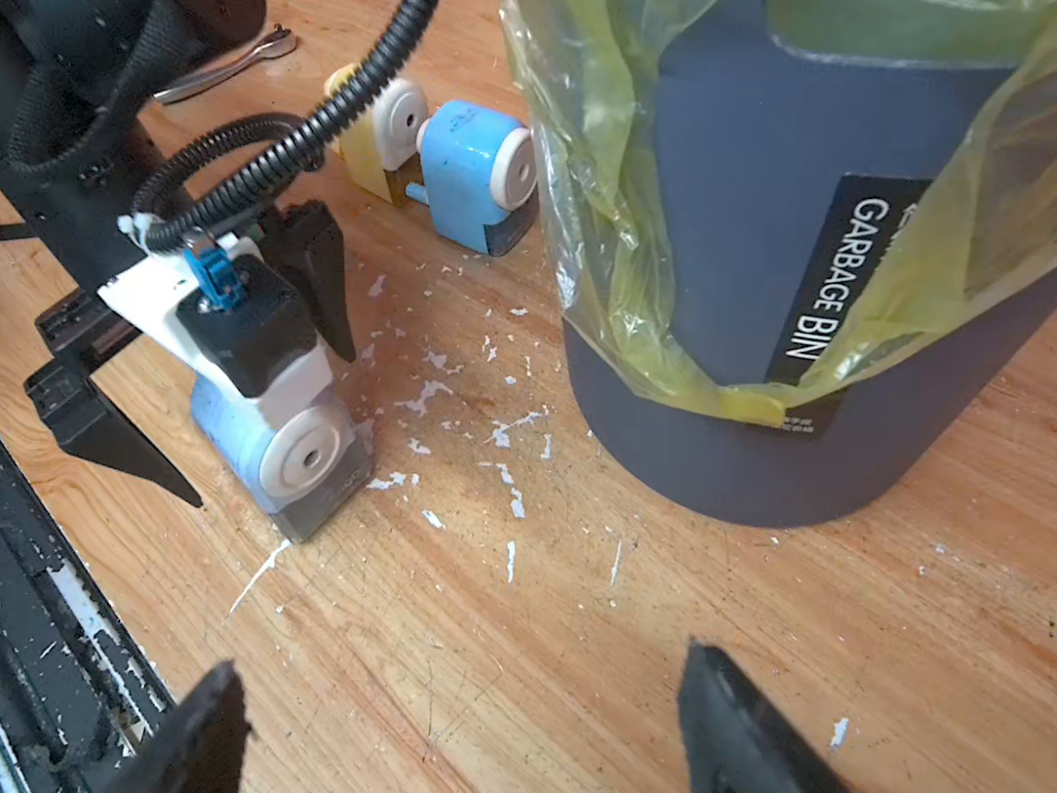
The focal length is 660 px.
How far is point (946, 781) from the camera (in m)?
0.252
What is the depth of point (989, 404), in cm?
34.3
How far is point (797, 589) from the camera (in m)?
0.302
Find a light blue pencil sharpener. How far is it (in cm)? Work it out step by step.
Location: (475, 191)
Opposite edges: (455, 241), (496, 111)
Apparent size = √((496 - 455)² + (241 - 111)²) = 136 px
Real size ≈ 8.9 cm
Depth = focal length × real size / apparent size = 660 × 8.9 / 136 = 43.2 cm
